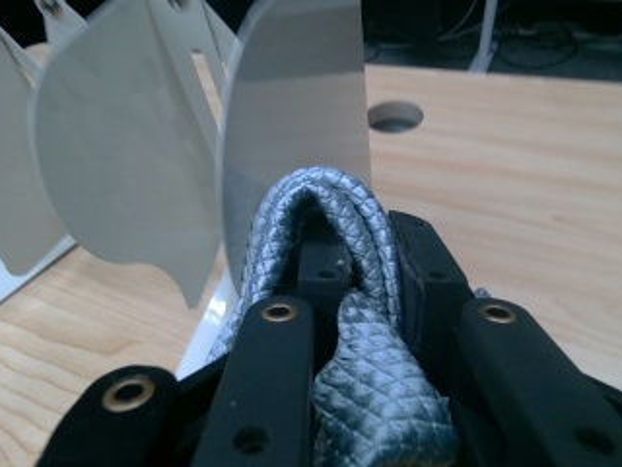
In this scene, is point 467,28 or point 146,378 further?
point 467,28

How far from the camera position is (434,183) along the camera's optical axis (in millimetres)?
290

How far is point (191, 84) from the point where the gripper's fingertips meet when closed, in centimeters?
13.7

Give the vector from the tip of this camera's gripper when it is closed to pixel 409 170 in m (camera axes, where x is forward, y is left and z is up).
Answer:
(0.192, -0.058, 0.052)

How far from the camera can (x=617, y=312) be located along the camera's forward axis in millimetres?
206

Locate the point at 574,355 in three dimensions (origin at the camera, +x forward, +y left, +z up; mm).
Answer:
(196, -126, -58)

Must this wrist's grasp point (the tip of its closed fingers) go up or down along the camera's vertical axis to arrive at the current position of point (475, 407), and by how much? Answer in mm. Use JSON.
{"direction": "down", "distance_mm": 21}

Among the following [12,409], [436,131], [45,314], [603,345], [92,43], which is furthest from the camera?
[436,131]

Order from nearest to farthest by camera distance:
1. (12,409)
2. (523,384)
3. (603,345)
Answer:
(523,384) < (603,345) < (12,409)

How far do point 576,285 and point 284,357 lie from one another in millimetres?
215

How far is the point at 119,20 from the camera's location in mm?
169

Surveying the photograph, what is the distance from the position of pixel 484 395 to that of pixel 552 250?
0.211m

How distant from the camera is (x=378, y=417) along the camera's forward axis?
6.4 centimetres

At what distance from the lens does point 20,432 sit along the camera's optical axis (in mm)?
215

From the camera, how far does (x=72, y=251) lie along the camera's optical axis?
0.986 ft

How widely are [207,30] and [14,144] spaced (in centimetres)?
15.5

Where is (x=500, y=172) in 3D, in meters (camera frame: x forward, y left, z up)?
(0.288, -0.132, 0.043)

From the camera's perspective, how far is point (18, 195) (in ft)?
0.883

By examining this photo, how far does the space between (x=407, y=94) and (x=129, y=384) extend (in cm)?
36.2

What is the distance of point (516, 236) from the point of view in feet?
0.814

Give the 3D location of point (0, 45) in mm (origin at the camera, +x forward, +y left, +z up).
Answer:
(232, 166, 101)

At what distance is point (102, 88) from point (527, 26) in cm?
206.0

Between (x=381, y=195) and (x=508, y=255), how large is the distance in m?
0.092

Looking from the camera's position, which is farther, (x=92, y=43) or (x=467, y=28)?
(x=467, y=28)

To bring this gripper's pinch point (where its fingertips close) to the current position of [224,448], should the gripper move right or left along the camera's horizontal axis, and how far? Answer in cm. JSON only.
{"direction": "left", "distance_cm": 2.4}

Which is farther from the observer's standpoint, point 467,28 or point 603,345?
point 467,28

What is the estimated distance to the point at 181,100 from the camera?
7.98 inches
